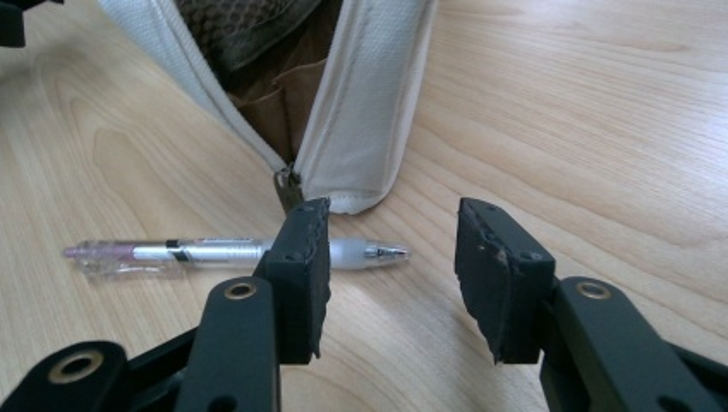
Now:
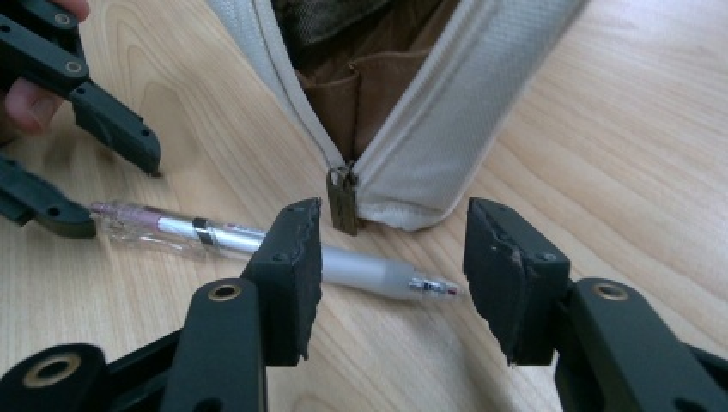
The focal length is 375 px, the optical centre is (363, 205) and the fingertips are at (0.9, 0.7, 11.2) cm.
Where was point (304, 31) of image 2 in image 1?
[229, 60]
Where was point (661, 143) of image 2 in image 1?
[552, 104]
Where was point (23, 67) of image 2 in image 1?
out of view
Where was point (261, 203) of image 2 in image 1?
[222, 217]
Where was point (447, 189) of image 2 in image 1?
[374, 170]
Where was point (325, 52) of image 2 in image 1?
[252, 74]
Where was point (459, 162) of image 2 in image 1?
[376, 144]
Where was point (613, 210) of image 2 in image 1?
[521, 165]
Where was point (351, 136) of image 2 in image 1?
[287, 141]
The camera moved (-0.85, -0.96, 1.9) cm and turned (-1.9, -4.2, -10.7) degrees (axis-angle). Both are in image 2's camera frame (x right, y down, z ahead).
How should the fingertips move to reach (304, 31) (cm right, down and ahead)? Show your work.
In image 1: (229, 60)
Lens distortion: small
Corrected for the turn = (229, 60) rotated by (1.9, 4.2, 10.7) degrees = (287, 29)
Disparity in x = 287 - 304 = -17 px
Pixels from centre = 287 - 363 = -76 px
Depth = (focal length × move right - pixels from centre × move ahead) / disparity = (375 × (-0.85) - (-76) × 1.9) / (-17) = (-318.75 - (-144.4)) / (-17) = -174.35 / (-17) = 10.3 cm
Right of the camera = (x - centre x) × depth / focal length = (304 - 363) × 10.3 / 375 = -1.6 cm
Down from the camera = (y - centre y) × depth / focal length = (31 - 205) × 10.3 / 375 = -4.8 cm
From the fingertips = (right, down, depth) - fingertips = (-1.6, -4.8, 10.3) - (0.9, 0.7, 11.2) = (-2.5, -5.5, -0.9) cm
If I closed now, would that point be between the fingertips? no
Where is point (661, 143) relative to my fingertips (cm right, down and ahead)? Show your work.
In image 1: (552, 104)
Lens distortion: small
Corrected for the turn = (552, 104) rotated by (1.9, 4.2, 10.7) degrees = (607, 127)
Disparity in x = 607 - 661 = -54 px
Pixels from centre = 607 - 363 = 244 px
Depth = (focal length × move right - pixels from centre × move ahead) / disparity = (375 × (-0.85) - 244 × 1.9) / (-54) = (-318.75 - 463.6) / (-54) = -782.35 / (-54) = 14.5 cm
Right of the camera ≈ 11.7 cm
Down from the camera ≈ -2.4 cm
From the fingertips = (right, down, depth) - fingertips = (11.7, -2.4, 14.5) - (0.9, 0.7, 11.2) = (10.8, -3.1, 3.3) cm
If I closed now, would that point be between the fingertips? no
